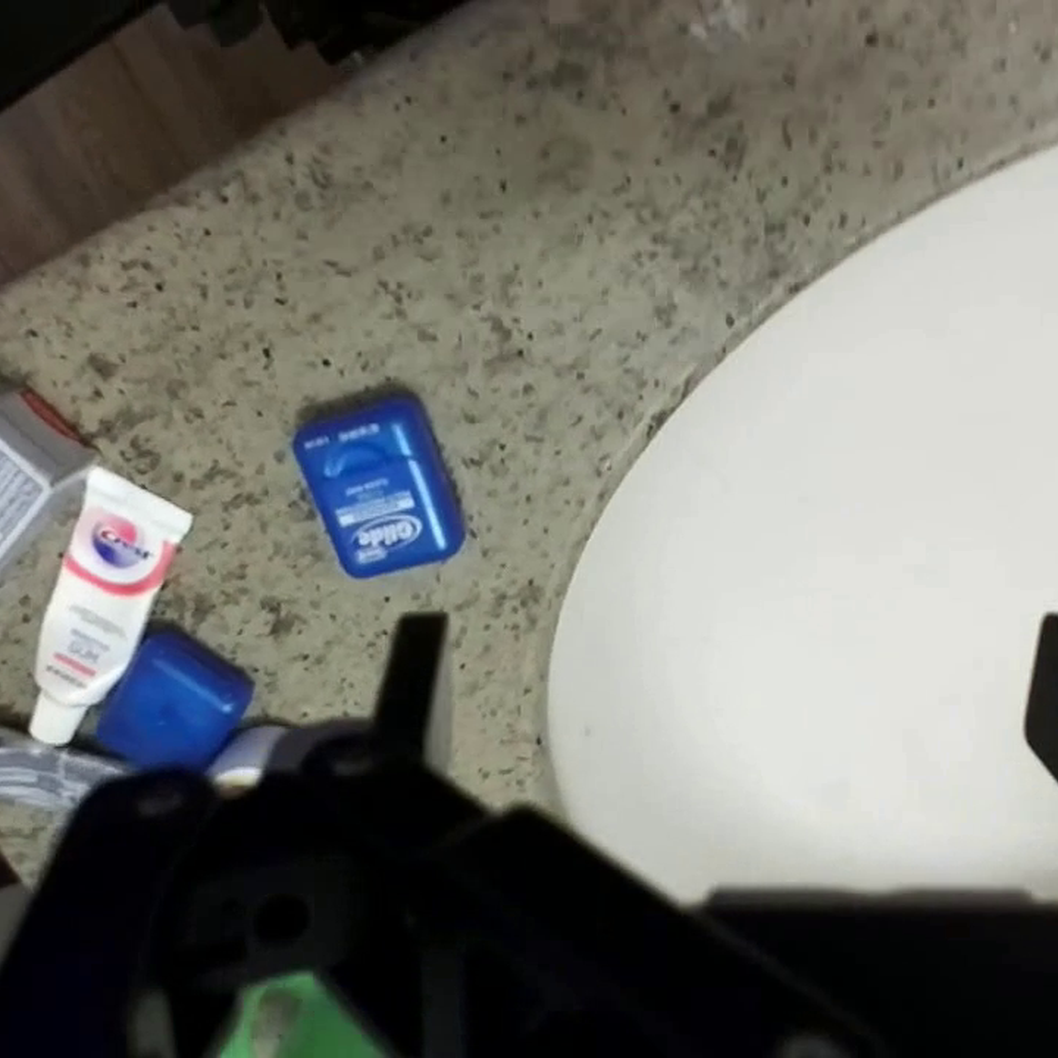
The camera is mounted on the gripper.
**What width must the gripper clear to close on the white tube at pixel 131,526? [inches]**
A gripper closing on the white tube at pixel 131,526 needs an opening of about 1.3 inches.

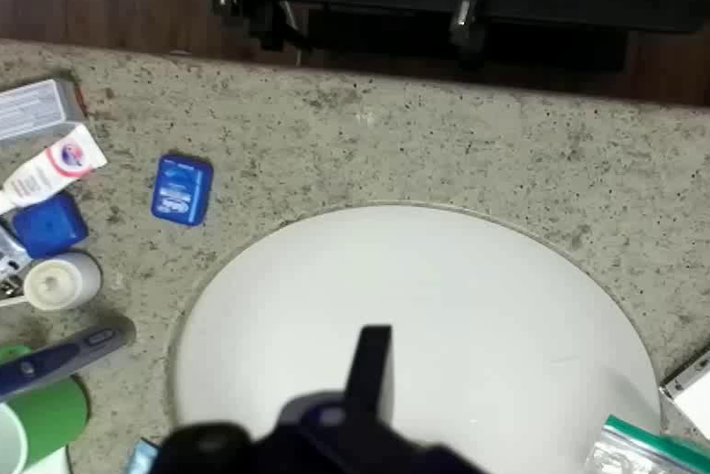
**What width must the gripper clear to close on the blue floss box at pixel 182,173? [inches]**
A gripper closing on the blue floss box at pixel 182,173 needs an opening of about 1.7 inches.

